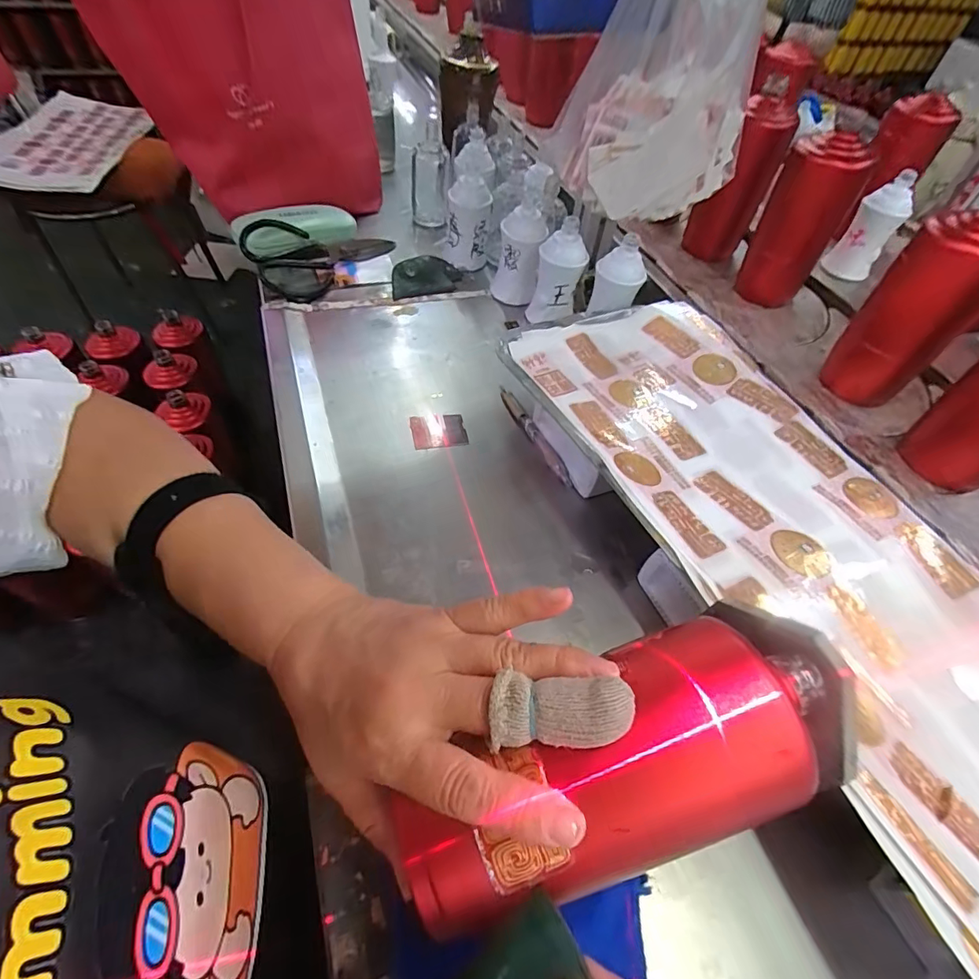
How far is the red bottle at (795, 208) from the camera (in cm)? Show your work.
Endpoints: (845, 130), (763, 307)
Real size ≈ 23.4 cm
Apparent size = √((845 − 763)² + (307 − 130)²) = 195 px
Focal length ≈ 490 px
Distance = focal length × real size / apparent size = 490 × 23.4 / 195 = 58.8 cm
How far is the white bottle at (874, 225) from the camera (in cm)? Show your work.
Endpoints: (913, 169), (836, 278)
Real size ≈ 16.8 cm
Apparent size = √((913 − 836)² + (278 − 169)²) = 133 px
Distance = focal length × real size / apparent size = 490 × 16.8 / 133 = 61.9 cm
